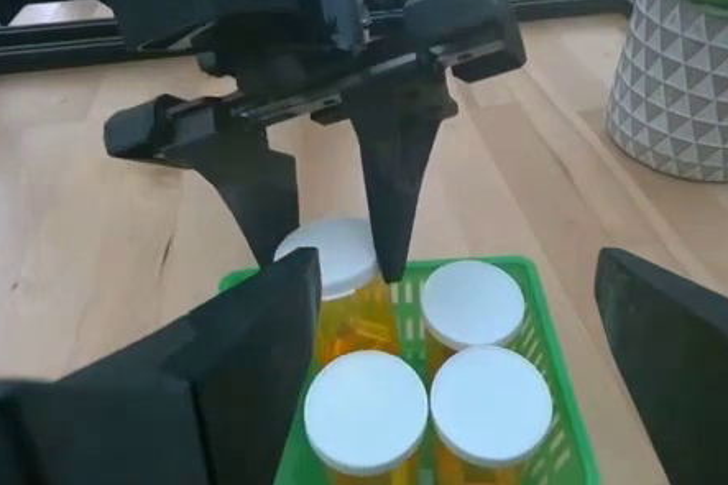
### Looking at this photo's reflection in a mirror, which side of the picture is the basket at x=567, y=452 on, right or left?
Left.

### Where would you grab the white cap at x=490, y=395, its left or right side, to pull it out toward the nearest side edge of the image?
Right.

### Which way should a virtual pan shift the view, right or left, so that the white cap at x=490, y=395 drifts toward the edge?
Left.

